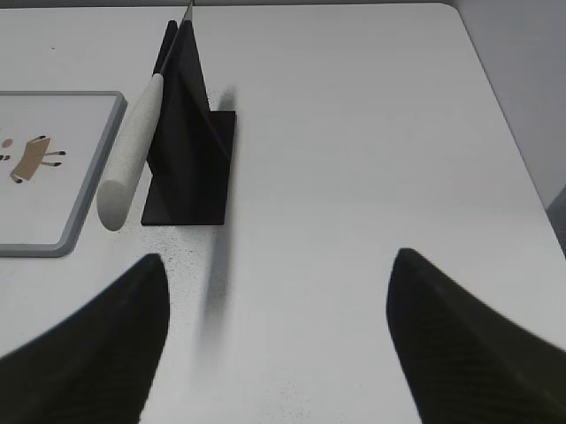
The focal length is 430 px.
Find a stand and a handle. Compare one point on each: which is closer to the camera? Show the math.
Stand: at (190, 150), depth ≈ 40.0 cm
Handle: at (130, 158), depth ≈ 26.7 cm
Comparison: 26.7 < 40.0
Answer: handle
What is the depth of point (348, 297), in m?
0.364
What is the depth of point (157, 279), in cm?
10.9
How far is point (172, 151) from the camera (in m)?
0.350
